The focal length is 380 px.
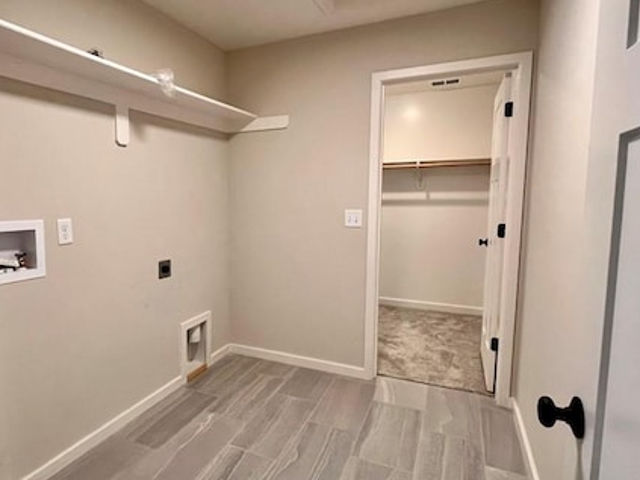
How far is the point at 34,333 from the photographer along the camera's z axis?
4.91 feet

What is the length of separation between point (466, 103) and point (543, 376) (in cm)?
323

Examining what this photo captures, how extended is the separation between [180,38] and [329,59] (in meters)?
1.00

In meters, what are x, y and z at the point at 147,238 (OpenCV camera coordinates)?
(-1.05, -0.01, 2.14)

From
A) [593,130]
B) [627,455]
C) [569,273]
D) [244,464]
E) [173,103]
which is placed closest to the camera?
[627,455]

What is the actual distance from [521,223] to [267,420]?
1.86 m

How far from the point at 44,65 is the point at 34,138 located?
31 cm

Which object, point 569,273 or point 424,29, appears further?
point 424,29

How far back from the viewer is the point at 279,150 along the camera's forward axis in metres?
2.83

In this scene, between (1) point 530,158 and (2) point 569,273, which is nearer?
(2) point 569,273

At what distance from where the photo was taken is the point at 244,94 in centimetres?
284

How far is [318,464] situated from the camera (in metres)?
1.87

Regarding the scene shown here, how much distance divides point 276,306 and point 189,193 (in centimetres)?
111

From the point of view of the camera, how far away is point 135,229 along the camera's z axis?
80.5 inches

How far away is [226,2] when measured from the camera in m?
2.12

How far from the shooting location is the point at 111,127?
1839 mm

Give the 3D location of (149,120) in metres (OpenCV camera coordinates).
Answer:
(-1.03, -0.71, 2.10)

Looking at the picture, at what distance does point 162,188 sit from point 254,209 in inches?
32.9

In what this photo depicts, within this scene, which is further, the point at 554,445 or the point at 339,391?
the point at 339,391

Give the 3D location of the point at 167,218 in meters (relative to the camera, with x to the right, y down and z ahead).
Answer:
(-1.00, -0.14, 2.29)

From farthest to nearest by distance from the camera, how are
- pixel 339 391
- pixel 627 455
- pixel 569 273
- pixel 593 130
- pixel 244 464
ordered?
pixel 339 391 > pixel 244 464 > pixel 569 273 > pixel 593 130 > pixel 627 455

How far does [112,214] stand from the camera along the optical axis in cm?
188

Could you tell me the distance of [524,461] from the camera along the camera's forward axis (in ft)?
6.68
